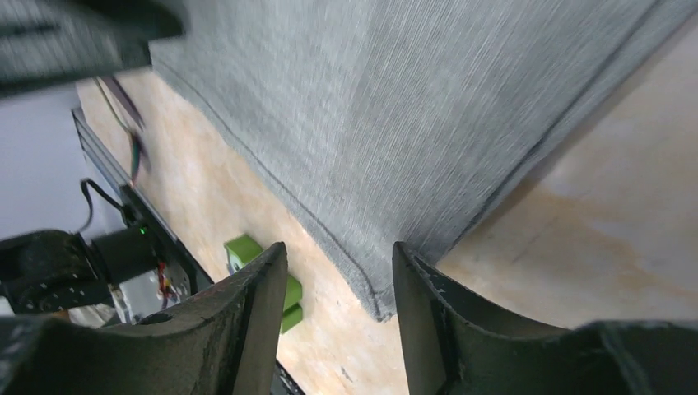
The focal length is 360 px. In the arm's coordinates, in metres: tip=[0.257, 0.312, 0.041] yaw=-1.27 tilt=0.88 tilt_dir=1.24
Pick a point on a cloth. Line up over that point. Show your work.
Cloth: at (391, 104)
Where the gripper would land: (374, 230)
Offset right in the image ~ 0.006 m
Offset up in the image ~ 0.058 m
Image right, in the arm's axes = (cos(yaw), sin(yaw)) = (cos(-1.27), sin(-1.27)) = (0.296, -0.955)
Image up, in the arm's axes = (-sin(yaw), cos(yaw)) = (0.955, 0.296)
Move = offset right * image right + offset up * image up = 0.006 * (0.296, -0.955) + 0.058 * (0.955, 0.296) = (0.057, 0.011) m
Target = tip + move = (0.257, 0.312) + (0.057, 0.011) = (0.314, 0.323) m
Length of the move = sqrt(0.057**2 + 0.011**2) = 0.058 m
Already lined up (within 0.02 m)? 0.058 >= 0.02, so no
